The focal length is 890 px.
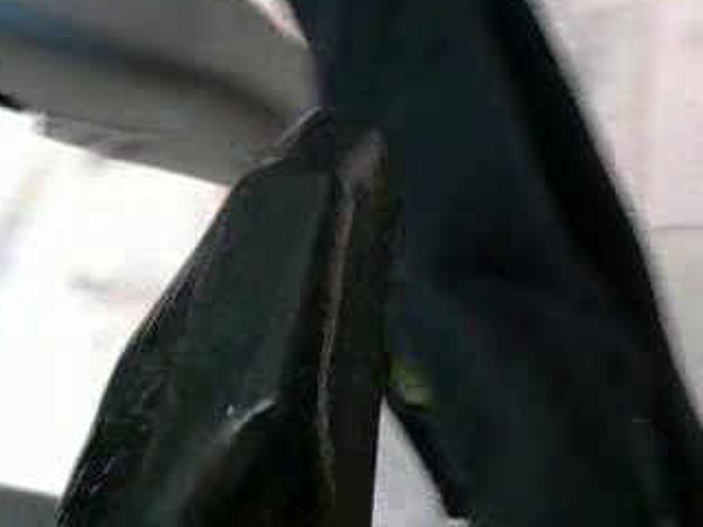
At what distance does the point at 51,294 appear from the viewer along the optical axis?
987mm

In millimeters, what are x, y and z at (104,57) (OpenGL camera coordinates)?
(-97, 82, -359)

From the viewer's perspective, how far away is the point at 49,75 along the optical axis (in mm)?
356

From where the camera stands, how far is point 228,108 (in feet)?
1.332

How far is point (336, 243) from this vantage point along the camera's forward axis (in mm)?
68

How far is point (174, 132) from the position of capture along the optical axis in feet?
1.354

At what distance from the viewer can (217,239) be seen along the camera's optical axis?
0.235 feet

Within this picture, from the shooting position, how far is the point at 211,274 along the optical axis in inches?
2.70

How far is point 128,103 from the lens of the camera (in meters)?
0.383

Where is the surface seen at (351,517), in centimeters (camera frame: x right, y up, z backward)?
(0.0, -1.9, -7.0)

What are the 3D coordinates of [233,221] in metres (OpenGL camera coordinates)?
(-0.009, 0.003, -0.072)

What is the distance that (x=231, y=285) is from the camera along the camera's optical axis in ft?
0.218

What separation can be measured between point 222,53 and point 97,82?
0.183 ft
